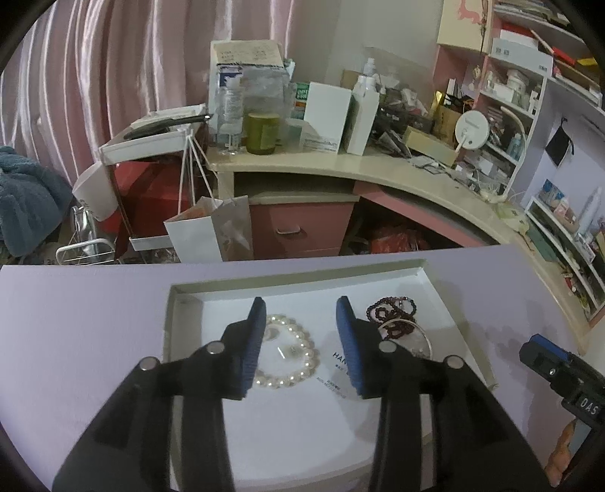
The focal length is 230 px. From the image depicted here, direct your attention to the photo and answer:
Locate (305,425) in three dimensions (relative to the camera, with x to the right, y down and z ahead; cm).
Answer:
(0.3, 14.3, 14.6)

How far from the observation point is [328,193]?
622 millimetres

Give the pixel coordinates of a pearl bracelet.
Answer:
[299, 363]

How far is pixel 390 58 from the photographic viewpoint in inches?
26.06

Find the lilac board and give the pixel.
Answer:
(76, 322)

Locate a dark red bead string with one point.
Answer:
(393, 310)

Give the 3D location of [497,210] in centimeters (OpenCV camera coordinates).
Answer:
(65.7, -12.4, 57.0)

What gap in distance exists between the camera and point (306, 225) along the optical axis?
671mm

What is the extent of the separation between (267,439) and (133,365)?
136mm

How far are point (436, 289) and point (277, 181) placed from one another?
0.48 meters

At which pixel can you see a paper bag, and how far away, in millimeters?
(212, 235), 458 millimeters

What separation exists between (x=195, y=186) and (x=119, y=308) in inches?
13.57

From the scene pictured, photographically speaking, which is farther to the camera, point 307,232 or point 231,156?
point 307,232

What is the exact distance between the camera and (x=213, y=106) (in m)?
0.47

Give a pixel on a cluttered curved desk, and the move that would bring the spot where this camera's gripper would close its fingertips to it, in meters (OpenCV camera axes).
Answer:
[340, 167], offset (0.097, -0.234, 0.419)

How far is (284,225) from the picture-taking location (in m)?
0.65

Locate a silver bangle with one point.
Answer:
[424, 335]

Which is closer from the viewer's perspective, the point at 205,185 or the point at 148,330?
the point at 148,330

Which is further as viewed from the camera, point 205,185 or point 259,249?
point 259,249

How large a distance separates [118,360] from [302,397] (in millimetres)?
176

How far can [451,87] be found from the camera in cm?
76.0

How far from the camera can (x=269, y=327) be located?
8.13 inches

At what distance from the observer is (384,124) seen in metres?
0.74
